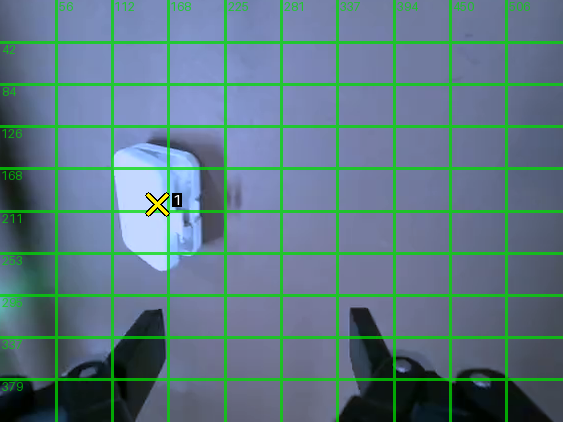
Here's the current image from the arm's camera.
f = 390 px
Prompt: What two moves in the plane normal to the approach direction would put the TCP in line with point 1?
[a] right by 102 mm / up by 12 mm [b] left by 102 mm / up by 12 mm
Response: b

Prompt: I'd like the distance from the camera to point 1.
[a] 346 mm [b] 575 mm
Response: a

